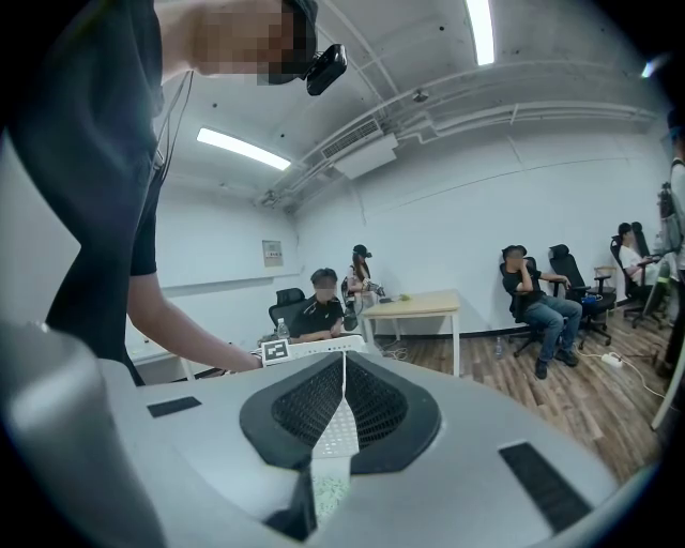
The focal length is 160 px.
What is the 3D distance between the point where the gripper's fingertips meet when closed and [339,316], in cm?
150.0

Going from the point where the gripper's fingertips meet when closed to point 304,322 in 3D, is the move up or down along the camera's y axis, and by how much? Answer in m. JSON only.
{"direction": "down", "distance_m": 0.358}

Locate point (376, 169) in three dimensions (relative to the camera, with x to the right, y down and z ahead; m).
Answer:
(0.580, -1.803, 2.528)

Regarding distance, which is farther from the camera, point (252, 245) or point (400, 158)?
point (252, 245)

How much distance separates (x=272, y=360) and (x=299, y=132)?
2.85 m

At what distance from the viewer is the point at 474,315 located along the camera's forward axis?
6.060 feet

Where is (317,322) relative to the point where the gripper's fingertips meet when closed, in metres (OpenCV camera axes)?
(-0.215, 0.380, 1.246)

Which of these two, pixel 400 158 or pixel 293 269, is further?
pixel 293 269

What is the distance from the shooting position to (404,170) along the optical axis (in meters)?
2.26

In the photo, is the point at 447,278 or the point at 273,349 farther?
the point at 447,278

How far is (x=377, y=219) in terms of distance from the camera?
2.61 m

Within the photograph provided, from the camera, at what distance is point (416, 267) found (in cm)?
230.3

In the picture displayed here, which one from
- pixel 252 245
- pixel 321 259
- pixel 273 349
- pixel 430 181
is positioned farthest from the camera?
pixel 321 259

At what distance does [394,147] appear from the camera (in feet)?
6.26

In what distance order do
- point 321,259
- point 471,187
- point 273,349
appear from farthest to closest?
point 321,259 > point 471,187 > point 273,349

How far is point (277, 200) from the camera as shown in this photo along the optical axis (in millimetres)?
3060

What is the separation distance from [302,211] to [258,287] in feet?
6.42

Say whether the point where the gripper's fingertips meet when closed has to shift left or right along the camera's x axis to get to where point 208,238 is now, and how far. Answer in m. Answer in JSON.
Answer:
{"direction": "left", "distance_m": 2.217}

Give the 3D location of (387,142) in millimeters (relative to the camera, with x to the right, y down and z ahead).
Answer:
(610, -1764, 1815)

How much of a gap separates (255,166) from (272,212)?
1.11m

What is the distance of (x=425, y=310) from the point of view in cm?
138.4

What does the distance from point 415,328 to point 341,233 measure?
6.872 feet

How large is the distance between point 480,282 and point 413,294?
37.25 inches

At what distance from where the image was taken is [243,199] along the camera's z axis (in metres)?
2.75

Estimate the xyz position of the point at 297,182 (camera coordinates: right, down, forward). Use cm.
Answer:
(-84.6, -165.9, 269.8)

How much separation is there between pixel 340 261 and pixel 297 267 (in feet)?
3.84

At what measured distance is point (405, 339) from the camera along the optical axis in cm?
243.0
